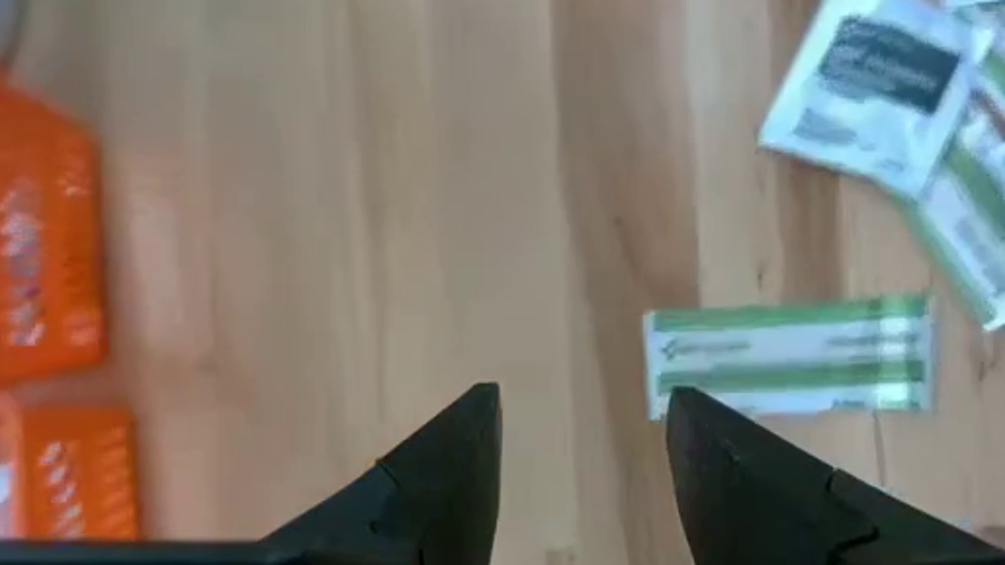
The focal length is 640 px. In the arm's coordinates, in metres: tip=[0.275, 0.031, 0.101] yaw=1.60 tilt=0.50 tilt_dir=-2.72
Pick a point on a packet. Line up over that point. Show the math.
Packet: pixel (873, 100)
Going straight down, the gripper lands at: (634, 402)
Error right in the picture ≈ 0.075 m
Error up in the picture ≈ 0.091 m
Picture right, in the arm's axes = (cos(yaw), sin(yaw)) = (cos(1.60), sin(1.60)) = (-0.029, 1.000)
Picture up, in the arm's axes = (-sin(yaw), cos(yaw)) = (-1.000, -0.029)
Move = error right × picture right + error up × picture up = 0.075 × (-0.029, 1.000) + 0.091 × (-1.000, -0.029) = (-0.093, 0.072) m
Goal = tip + move = (0.275, 0.031) + (-0.093, 0.072) = (0.182, 0.103) m
Distance to move = √((-0.093)² + 0.072²) = 0.118 m
Already lined up (within 0.02 m)? 0.118 ≥ 0.02, so no
